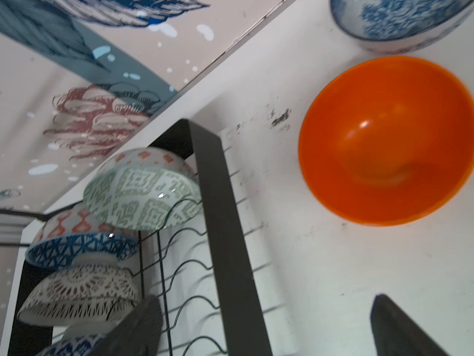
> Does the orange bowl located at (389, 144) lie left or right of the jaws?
Right
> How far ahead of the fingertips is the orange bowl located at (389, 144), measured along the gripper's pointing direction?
5.0 in
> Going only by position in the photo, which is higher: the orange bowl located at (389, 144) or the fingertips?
The orange bowl located at (389, 144)
